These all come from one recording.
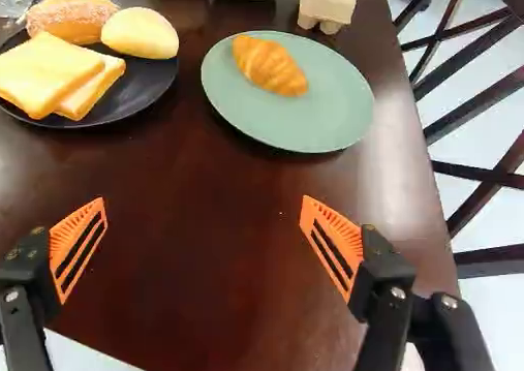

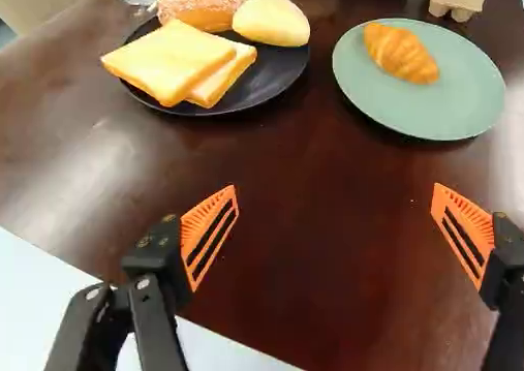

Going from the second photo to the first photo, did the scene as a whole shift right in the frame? no
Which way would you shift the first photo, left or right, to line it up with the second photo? right
